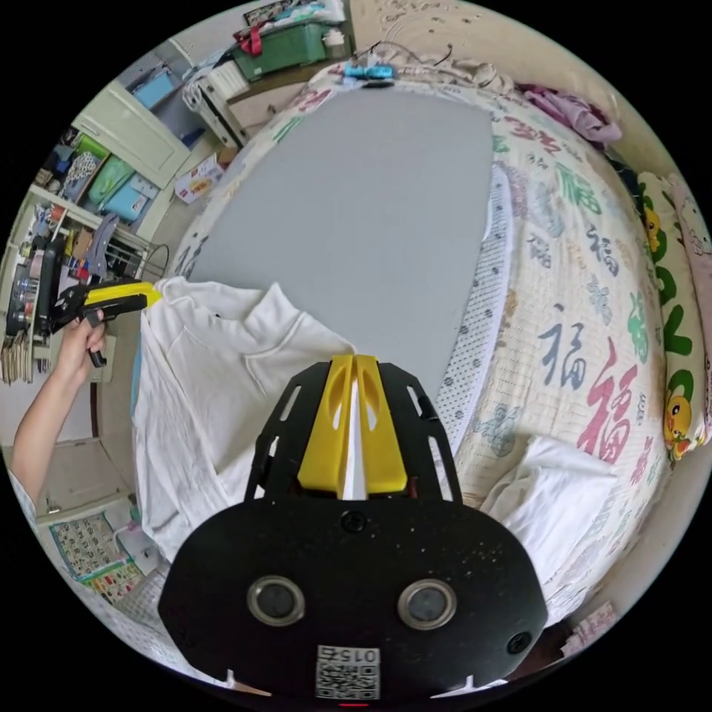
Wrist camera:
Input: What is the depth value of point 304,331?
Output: About 23.2 centimeters.
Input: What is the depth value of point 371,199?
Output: About 23.1 centimeters.
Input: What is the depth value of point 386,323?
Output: About 22.4 centimeters.
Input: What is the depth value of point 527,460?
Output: About 16.6 centimeters.
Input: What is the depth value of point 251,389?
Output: About 24.1 centimeters.
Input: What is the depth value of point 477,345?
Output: About 21.1 centimeters.
